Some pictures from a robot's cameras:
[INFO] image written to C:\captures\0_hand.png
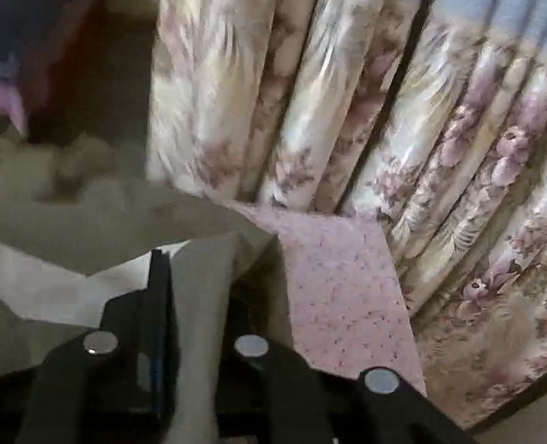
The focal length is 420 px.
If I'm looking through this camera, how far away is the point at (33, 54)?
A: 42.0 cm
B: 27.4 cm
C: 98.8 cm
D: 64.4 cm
C

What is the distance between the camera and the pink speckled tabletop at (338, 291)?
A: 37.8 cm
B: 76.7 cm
A

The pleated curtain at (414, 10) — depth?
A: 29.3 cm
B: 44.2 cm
A

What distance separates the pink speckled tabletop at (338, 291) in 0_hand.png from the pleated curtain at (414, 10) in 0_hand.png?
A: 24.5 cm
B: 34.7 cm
A

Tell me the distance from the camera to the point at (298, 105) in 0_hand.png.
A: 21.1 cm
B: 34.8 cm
B

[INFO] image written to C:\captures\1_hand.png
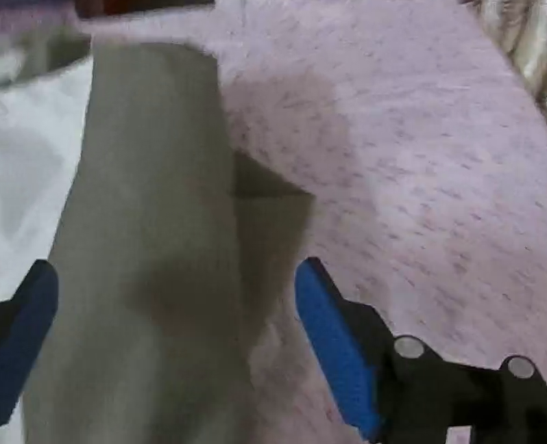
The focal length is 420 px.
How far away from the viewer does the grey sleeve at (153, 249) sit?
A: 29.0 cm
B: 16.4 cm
B

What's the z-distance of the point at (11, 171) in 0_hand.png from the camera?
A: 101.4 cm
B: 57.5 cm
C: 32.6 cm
C

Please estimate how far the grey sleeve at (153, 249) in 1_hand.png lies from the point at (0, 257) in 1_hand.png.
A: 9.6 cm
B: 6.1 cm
A

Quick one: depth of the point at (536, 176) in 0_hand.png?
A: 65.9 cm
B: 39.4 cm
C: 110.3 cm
B

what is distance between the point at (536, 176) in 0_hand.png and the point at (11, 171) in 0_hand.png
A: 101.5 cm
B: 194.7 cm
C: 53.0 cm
C

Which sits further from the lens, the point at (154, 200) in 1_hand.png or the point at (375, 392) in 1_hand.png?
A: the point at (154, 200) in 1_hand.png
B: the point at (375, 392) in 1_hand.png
A

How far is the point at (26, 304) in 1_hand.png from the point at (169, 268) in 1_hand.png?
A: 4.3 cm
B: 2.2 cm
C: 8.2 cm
C

